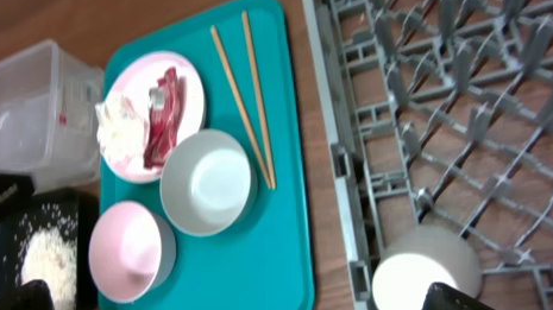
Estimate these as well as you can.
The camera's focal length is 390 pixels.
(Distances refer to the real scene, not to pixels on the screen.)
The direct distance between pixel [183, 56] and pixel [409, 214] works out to 0.360 m.
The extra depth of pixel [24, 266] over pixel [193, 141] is 0.125 m.
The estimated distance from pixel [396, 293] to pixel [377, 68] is 0.247 m.
